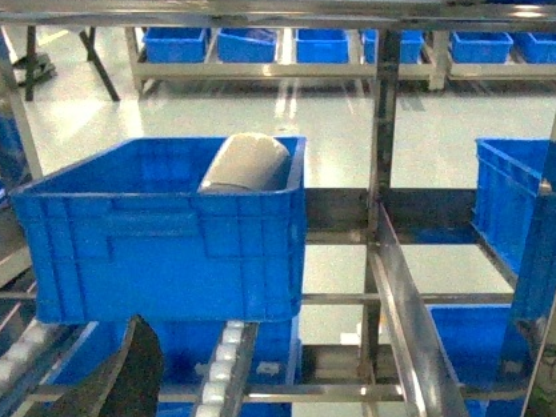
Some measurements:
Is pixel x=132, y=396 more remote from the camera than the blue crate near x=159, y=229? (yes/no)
no
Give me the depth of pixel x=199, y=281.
647 mm
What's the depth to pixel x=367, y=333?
1202 mm
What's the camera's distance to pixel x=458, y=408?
481 mm
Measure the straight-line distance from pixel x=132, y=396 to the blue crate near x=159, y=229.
546 mm
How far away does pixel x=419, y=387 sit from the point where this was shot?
562 mm
